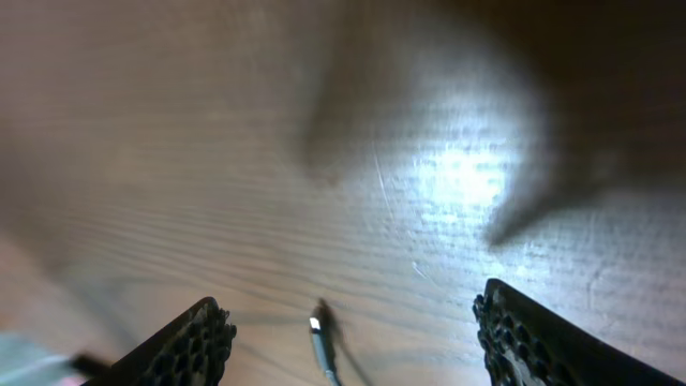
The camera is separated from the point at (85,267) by 0.266 m.
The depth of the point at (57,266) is 0.297 m.
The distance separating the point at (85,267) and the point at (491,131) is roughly 0.305 m.
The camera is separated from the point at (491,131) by 0.084 m.
